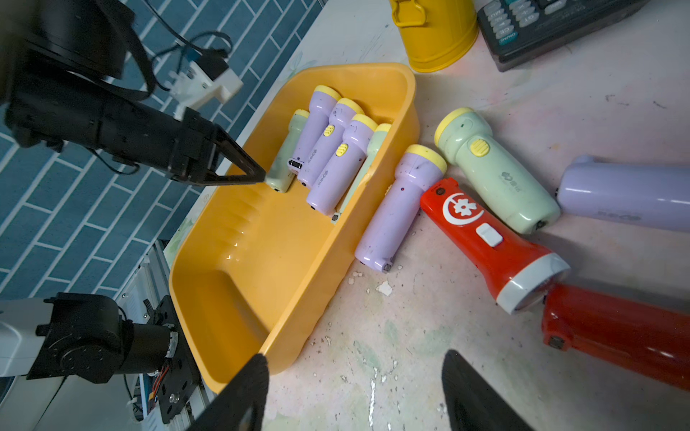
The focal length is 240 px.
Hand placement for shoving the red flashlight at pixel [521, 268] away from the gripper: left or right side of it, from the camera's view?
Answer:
Left
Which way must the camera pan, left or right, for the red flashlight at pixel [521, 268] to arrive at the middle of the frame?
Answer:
Right
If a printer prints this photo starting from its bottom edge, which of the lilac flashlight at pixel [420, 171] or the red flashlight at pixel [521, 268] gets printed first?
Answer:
The red flashlight
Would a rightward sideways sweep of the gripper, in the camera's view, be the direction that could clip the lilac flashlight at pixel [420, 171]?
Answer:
Yes
